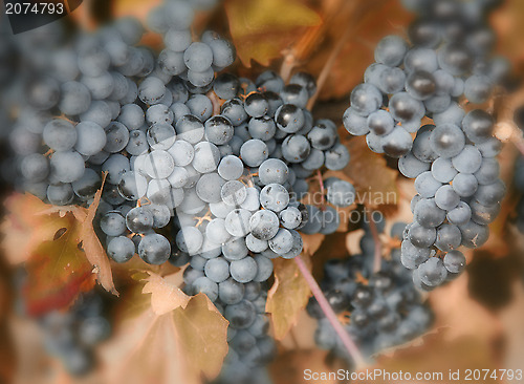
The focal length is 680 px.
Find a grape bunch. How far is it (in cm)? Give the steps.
Position in the image: (370, 300)
Edges: (348, 360), (399, 222)
Span in the image = sqrt((399 - 348)**2 + (360 - 222)**2) = 147 px
Actual span ~ 8.5 cm
Depth = focal length * actual span / span in the image = 680 * 8.5 / 147 = 39.3 cm
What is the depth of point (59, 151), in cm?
29.7
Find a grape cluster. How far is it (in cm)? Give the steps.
Position in the image: (450, 195)
Edges: (427, 290), (471, 111)
Span in the image = sqrt((471 - 427)**2 + (290 - 111)**2) = 184 px
Actual span ~ 8.5 cm
Depth = focal length * actual span / span in the image = 680 * 8.5 / 184 = 31.4 cm
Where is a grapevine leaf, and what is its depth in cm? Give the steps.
Position in the image: (57, 272)
Edges: (37, 315), (80, 225)
Span in the image = sqrt((80 - 37)**2 + (315 - 225)**2) = 100 px
Actual span ~ 5.0 cm
Depth = focal length * actual span / span in the image = 680 * 5.0 / 100 = 34.0 cm
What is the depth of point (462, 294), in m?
0.410
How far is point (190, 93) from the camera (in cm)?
33.2
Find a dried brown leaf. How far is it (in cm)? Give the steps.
Position in the image: (287, 295)
Edges: (279, 339), (302, 253)
Span in the image = sqrt((302 - 279)**2 + (339 - 253)**2) = 89 px
Actual span ~ 4.7 cm
Depth = focal length * actual span / span in the image = 680 * 4.7 / 89 = 35.9 cm
